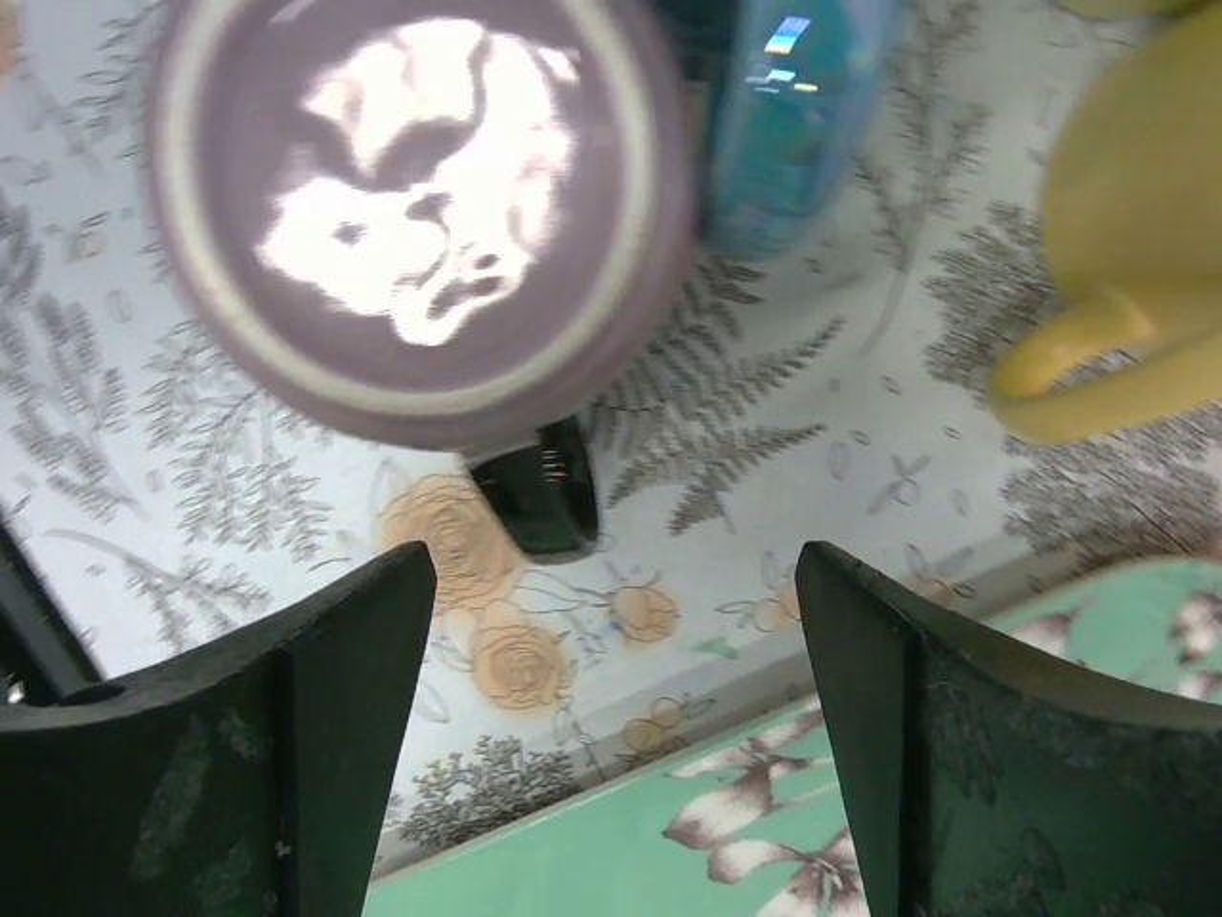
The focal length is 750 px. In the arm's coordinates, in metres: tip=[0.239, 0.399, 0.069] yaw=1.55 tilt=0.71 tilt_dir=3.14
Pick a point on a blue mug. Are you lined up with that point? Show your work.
Blue mug: pixel (783, 75)
Going straight down, the gripper lands at: (616, 504)
Error right in the picture ≈ 0.024 m
Error up in the picture ≈ 0.078 m
Picture right, in the arm's axes = (cos(yaw), sin(yaw)) = (cos(1.55), sin(1.55)) = (0.021, 1.000)
Picture up, in the arm's axes = (-sin(yaw), cos(yaw)) = (-1.000, 0.021)
Move = error right × picture right + error up × picture up = 0.024 × (0.021, 1.000) + 0.078 × (-1.000, 0.021) = (-0.077, 0.026) m
Target = tip + move = (0.239, 0.399) + (-0.077, 0.026) = (0.162, 0.425) m
Length of the move = √((-0.077)² + 0.026²) = 0.081 m
Lined up (within 0.02 m)? 0.081 ≥ 0.02, so no
